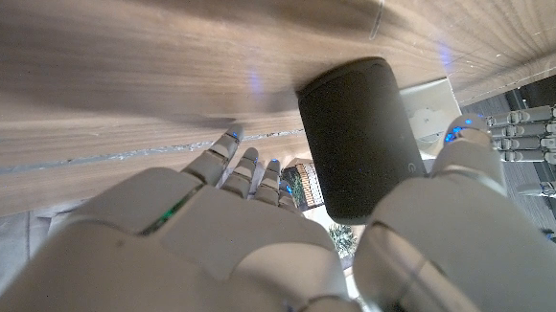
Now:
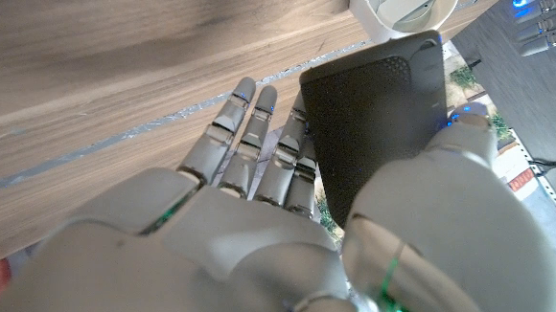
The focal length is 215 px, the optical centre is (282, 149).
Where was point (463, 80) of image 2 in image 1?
hidden
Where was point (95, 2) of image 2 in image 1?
[221, 56]
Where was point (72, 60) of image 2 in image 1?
[142, 91]
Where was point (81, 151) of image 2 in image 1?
[48, 164]
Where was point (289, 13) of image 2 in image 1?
hidden
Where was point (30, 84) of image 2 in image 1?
[68, 101]
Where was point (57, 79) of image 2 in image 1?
[105, 102]
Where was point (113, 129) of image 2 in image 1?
[110, 150]
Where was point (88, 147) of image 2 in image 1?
[61, 162]
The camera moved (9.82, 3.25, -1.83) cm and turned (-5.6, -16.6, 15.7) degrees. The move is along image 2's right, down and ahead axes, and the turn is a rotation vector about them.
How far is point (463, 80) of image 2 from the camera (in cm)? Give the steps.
In image 1: hidden, so can't triangulate
Depth ≈ 82.1 cm
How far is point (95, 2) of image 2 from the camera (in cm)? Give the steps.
In image 1: (221, 56)
Lens distortion: small, but non-square pixels can throw off triangulation
Depth ≈ 12.6 cm
